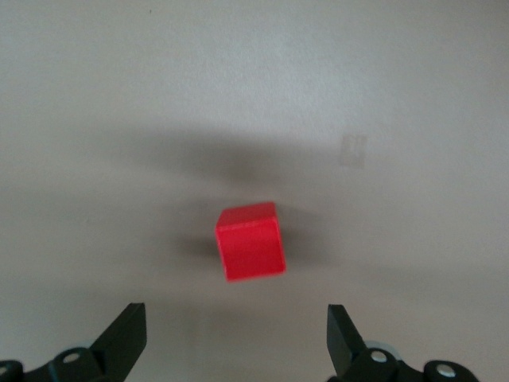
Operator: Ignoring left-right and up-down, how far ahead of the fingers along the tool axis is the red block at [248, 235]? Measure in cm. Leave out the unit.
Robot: 6.6
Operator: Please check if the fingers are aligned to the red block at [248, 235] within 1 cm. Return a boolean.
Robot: false
